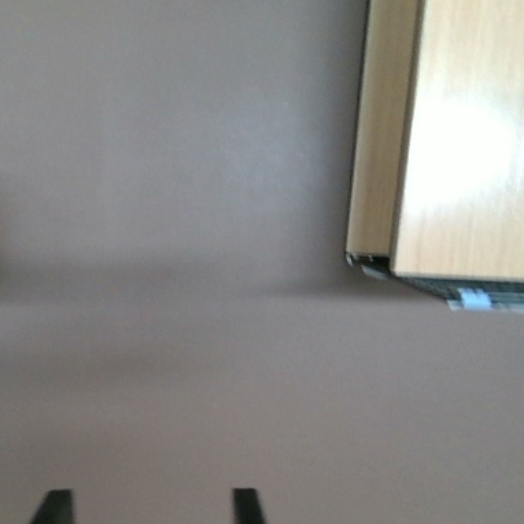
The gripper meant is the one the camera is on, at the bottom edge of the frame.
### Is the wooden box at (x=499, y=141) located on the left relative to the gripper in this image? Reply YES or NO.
NO

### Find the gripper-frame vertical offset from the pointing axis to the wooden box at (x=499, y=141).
up: 150 mm

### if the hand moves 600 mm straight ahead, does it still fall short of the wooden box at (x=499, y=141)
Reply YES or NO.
NO

